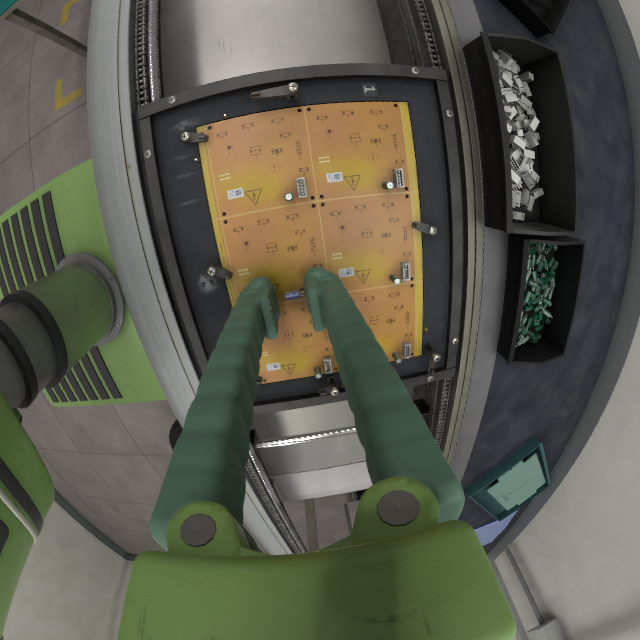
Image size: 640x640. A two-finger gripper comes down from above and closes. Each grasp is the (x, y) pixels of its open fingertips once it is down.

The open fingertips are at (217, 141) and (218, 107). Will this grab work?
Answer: No

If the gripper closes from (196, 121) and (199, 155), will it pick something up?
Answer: Yes

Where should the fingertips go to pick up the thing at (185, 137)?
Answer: [[169, 126], [223, 153]]

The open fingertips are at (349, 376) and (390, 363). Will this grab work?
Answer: No

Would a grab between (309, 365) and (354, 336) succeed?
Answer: No

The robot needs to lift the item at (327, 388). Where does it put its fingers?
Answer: [[320, 366], [334, 396]]

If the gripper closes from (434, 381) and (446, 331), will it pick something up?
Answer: No

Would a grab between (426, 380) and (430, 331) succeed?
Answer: Yes

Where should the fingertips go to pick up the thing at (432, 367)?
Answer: [[412, 355], [444, 354]]

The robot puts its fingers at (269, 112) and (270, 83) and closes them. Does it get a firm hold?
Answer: Yes

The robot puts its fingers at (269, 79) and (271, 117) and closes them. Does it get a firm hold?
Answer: Yes

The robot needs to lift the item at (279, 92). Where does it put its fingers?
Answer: [[275, 80], [277, 115]]

